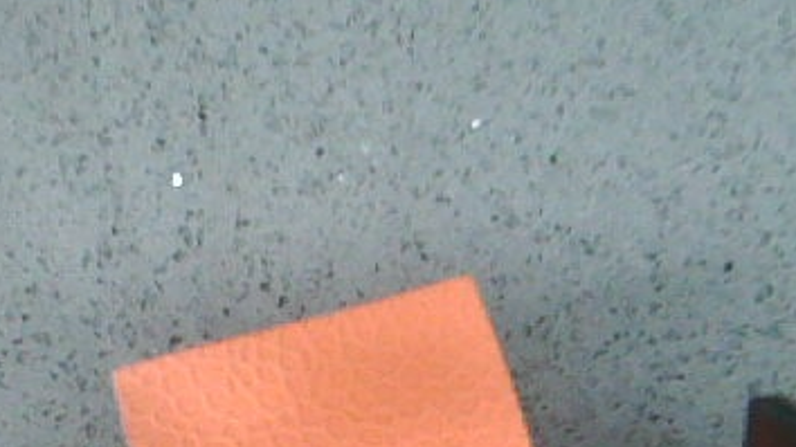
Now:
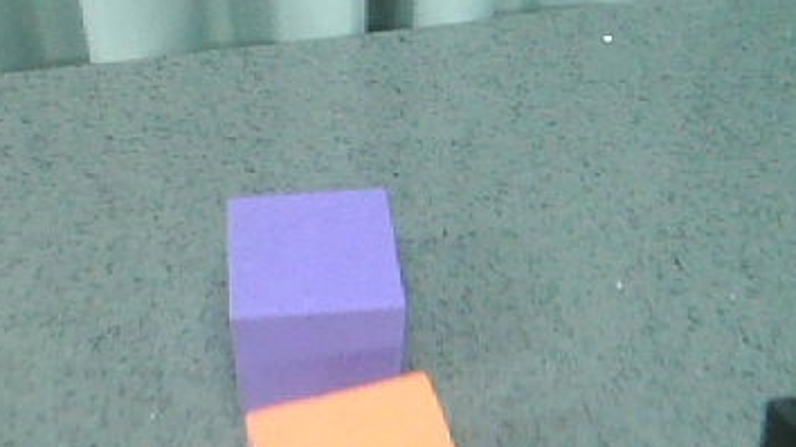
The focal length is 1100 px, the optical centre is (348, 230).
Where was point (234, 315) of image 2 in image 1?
out of view
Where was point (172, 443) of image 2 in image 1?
out of view
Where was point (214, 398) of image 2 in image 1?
out of view
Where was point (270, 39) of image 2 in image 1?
out of view
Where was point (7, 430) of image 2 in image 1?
out of view
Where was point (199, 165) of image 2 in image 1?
out of view
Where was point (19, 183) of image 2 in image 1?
out of view
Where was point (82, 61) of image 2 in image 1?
out of view
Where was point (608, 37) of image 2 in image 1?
out of view
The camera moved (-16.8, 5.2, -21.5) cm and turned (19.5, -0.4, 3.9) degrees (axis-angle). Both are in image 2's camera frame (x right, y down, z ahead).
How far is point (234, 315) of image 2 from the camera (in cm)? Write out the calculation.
Match in image 1: out of view, so can't triangulate
Depth by eye ~ 36.9 cm
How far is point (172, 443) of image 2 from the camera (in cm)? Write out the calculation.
Match in image 1: out of view, so can't triangulate
Depth by eye ~ 40.4 cm
